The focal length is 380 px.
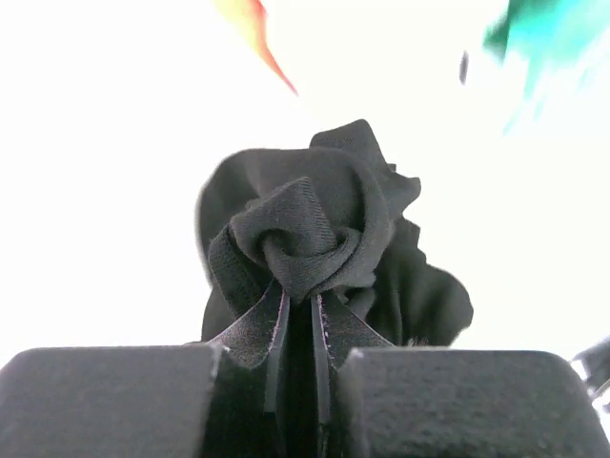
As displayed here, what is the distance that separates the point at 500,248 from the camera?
0.371m

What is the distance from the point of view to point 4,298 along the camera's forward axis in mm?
312

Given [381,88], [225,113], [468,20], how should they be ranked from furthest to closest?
[225,113]
[381,88]
[468,20]

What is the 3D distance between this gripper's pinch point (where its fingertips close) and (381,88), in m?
0.221

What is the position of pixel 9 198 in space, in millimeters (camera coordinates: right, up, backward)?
(-256, 31, -317)

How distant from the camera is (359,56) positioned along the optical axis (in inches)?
11.70

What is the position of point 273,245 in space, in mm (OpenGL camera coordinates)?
(-11, -3, -116)

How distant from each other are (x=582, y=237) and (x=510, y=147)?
0.410 ft

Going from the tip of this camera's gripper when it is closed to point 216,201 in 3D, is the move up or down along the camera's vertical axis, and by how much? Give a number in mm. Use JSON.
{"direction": "up", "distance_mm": 33}

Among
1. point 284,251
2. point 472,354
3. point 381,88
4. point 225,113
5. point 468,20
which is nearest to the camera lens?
point 472,354

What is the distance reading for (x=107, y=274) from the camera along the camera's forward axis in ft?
1.068

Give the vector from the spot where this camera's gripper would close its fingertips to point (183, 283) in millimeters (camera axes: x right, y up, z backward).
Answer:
(-109, -26, -184)

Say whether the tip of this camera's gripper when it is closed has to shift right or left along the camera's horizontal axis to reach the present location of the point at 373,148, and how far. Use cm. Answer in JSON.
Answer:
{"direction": "right", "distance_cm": 3.1}

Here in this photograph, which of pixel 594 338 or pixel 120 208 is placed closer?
pixel 120 208

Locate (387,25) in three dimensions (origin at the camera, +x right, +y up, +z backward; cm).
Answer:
(6.1, 15.9, -28.1)

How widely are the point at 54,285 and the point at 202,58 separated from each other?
9.51 inches

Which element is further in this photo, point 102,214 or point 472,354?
point 102,214

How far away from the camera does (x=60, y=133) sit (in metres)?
0.327

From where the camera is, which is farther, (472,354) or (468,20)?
(468,20)

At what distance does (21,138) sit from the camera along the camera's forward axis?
323 millimetres

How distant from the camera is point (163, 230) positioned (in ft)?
1.094

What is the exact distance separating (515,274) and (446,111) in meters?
0.178

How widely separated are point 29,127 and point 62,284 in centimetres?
14.1

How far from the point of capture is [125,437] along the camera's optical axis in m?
0.030

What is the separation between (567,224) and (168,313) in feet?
1.324

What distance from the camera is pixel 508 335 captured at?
0.368 m

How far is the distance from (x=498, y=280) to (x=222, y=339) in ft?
1.170
